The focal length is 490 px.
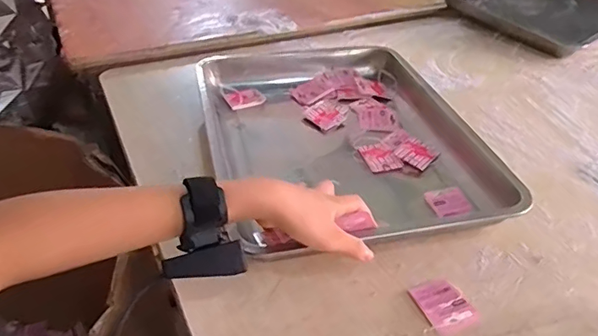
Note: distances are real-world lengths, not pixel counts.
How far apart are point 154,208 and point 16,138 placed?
1.803 feet

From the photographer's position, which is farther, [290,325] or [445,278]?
[445,278]

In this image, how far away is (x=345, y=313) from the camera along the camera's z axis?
0.47 meters

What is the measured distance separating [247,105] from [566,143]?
476 millimetres

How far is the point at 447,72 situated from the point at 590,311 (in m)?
0.52

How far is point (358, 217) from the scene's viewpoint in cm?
47.6

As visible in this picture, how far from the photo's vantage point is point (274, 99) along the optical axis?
0.79 meters

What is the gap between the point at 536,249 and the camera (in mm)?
544

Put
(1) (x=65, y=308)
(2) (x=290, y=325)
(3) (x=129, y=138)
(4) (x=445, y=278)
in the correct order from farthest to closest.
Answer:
(1) (x=65, y=308), (3) (x=129, y=138), (4) (x=445, y=278), (2) (x=290, y=325)

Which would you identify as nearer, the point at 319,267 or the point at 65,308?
the point at 319,267

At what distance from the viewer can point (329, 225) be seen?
1.462 feet

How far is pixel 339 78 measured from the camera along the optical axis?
81.7cm

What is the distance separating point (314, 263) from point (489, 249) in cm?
19.5

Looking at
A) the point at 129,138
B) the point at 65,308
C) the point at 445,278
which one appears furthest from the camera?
the point at 65,308

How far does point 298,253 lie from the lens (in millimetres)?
518

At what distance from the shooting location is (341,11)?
1.16 meters

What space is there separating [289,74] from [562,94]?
0.47 m

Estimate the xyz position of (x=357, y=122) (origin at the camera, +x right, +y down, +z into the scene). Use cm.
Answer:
(8.7, -6.7, 72.5)

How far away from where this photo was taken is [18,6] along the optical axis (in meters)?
1.87

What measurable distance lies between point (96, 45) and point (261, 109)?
35.7 centimetres

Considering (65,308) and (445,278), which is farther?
(65,308)

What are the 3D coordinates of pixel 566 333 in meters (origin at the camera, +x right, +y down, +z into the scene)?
(0.250, 0.154, 0.459)

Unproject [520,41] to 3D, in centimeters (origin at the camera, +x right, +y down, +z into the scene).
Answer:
(44.9, -25.6, 99.4)
